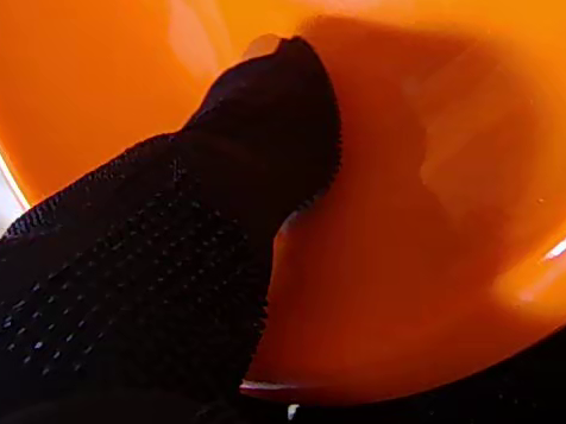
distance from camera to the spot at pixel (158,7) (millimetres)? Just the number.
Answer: 163
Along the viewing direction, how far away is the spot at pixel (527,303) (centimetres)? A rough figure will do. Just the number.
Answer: 8
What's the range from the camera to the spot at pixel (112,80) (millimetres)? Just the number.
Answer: 162
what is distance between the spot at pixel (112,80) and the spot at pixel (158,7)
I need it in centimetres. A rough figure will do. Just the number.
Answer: 2
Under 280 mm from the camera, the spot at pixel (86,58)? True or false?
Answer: true
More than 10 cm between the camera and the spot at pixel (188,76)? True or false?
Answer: true
